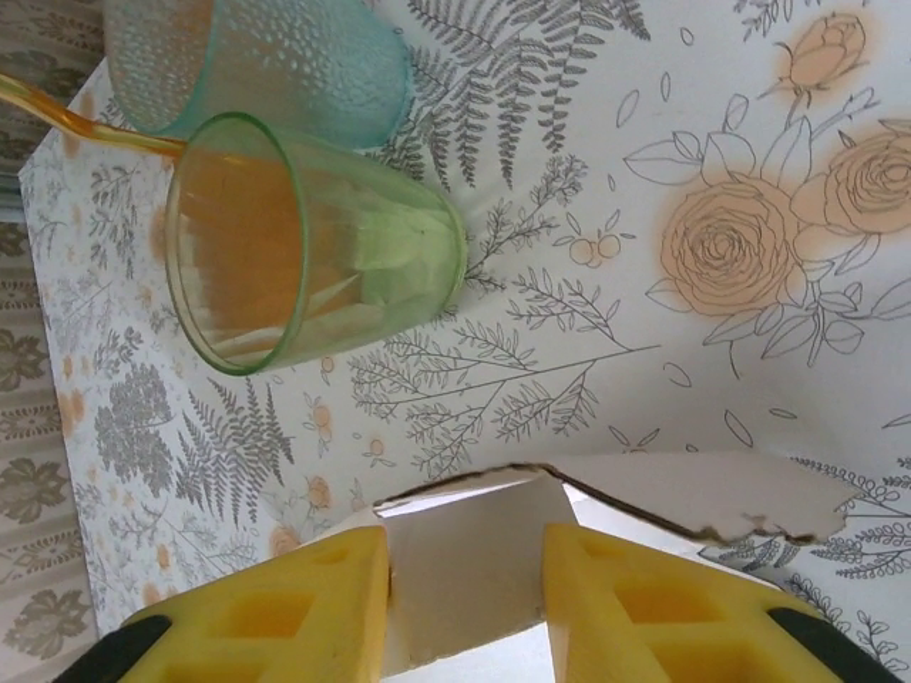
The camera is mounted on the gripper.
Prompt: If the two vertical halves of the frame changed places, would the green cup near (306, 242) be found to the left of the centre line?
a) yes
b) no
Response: b)

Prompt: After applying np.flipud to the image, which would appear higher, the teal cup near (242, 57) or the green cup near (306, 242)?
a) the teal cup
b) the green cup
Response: b)

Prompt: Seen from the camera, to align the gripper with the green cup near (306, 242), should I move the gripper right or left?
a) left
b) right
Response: a)

